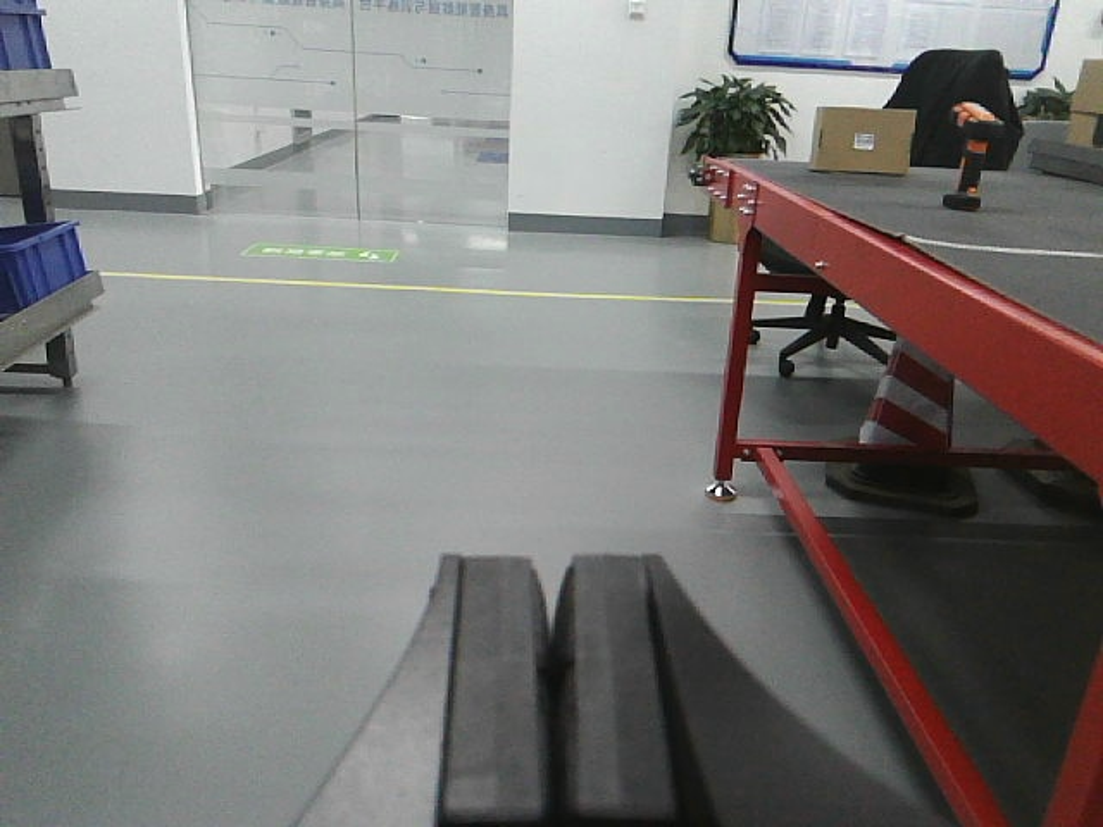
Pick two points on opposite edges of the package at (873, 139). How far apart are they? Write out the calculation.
Actual span: about 24.0 cm
Opposite edges: (814, 136), (910, 142)
Span in the image = sqrt((910 - 814)^2 + (142 - 136)^2) = 96 px
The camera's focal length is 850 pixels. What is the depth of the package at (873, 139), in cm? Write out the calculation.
Depth = focal length * actual span / span in the image = 850 * 24.0 / 96 = 212.5 cm
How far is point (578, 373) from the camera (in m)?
2.911
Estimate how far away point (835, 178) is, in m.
2.032
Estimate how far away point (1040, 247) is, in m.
1.282
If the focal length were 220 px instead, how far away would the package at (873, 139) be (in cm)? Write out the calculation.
Depth = focal length * actual span / span in the image = 220 * 24.0 / 96 = 55.0 cm
